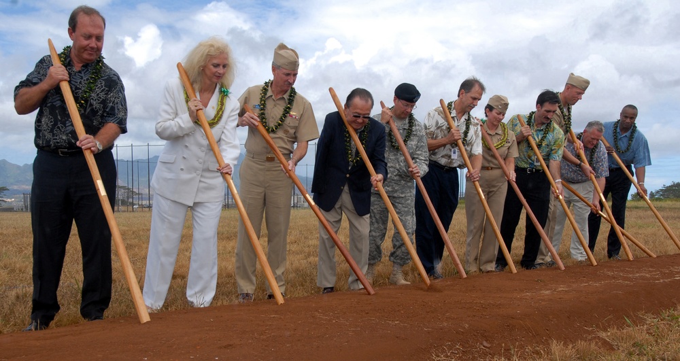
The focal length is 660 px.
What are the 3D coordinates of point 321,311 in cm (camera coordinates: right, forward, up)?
(-12, 441, -88)

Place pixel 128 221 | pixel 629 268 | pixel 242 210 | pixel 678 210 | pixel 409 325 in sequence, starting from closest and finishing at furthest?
pixel 409 325, pixel 242 210, pixel 629 268, pixel 128 221, pixel 678 210

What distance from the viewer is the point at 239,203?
514 centimetres

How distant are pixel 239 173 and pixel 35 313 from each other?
2.13 m

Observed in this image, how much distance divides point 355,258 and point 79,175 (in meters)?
2.74

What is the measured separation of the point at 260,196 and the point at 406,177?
5.45 feet

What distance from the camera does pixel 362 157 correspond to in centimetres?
620

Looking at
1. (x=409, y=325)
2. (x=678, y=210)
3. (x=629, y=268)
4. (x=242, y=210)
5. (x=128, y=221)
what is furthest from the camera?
(x=678, y=210)

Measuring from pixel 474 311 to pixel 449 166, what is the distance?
3.02m

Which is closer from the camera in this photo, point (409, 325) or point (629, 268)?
point (409, 325)

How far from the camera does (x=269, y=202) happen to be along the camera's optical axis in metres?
6.00

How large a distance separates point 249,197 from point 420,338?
2503 millimetres

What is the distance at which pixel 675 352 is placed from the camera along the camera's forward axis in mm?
4238

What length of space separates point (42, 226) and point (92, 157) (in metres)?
0.65

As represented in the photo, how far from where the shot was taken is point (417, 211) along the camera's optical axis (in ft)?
24.3

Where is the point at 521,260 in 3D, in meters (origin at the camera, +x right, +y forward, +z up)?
(2.38, 8.63, -1.05)

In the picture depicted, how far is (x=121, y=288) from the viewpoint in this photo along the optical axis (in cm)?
625

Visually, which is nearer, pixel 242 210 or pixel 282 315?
pixel 282 315

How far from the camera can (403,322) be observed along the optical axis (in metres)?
4.22

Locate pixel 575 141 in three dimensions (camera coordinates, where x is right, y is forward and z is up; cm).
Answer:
(321, 895, 54)

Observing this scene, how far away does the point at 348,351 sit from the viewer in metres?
3.59

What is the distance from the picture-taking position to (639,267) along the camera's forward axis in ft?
25.8
